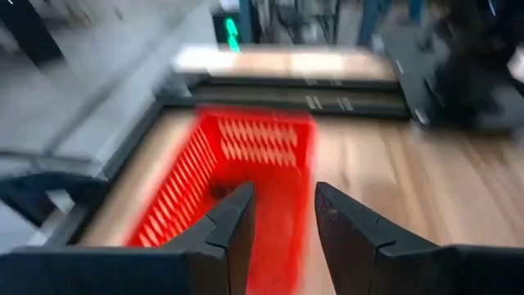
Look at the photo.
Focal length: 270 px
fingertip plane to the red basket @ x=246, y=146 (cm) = 16.5
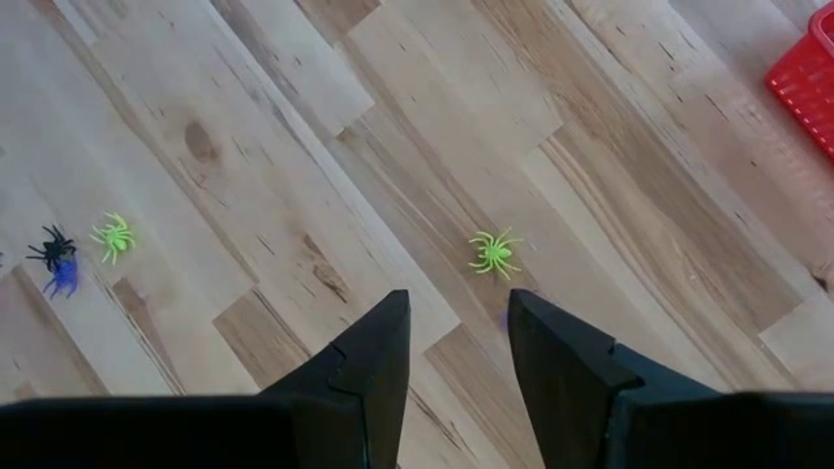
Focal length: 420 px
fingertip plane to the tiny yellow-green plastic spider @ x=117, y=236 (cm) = 17.5
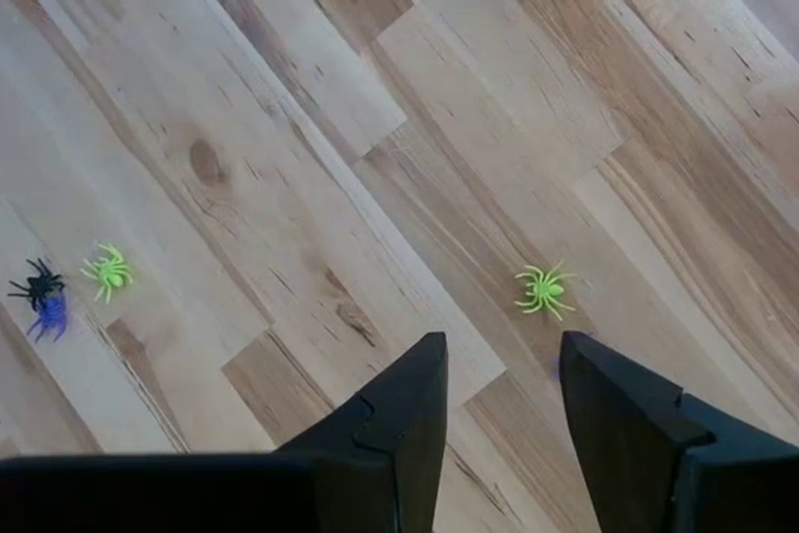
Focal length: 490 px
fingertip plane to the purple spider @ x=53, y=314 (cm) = 16.9
